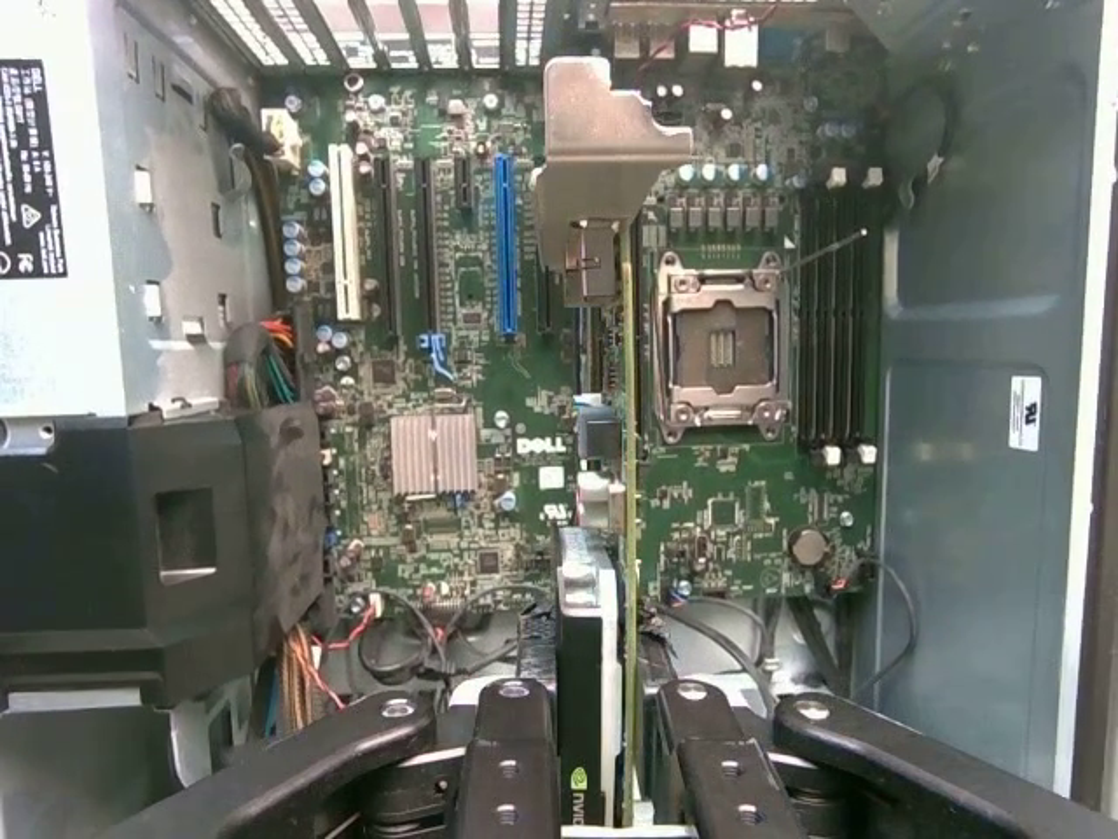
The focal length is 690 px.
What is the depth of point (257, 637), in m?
0.265
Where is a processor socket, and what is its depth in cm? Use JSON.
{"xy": [720, 324], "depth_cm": 37.2}
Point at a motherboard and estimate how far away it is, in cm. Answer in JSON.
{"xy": [467, 392], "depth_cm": 36.9}
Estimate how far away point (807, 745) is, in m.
0.094
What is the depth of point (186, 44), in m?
0.269
